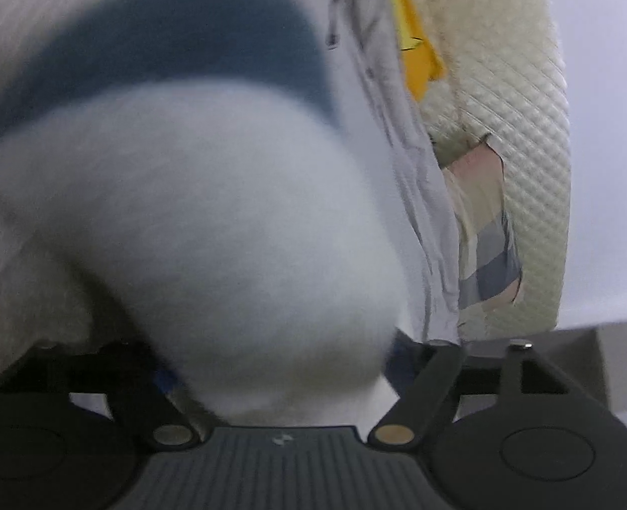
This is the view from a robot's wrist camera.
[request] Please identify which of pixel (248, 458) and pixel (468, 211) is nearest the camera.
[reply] Pixel (248, 458).
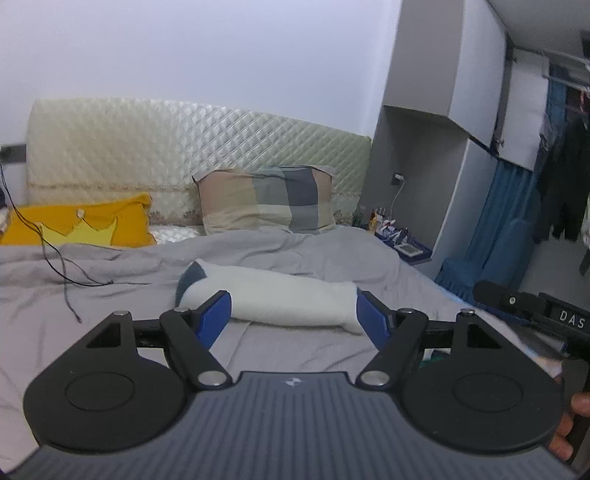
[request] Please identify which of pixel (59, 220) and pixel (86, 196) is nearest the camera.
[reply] Pixel (59, 220).
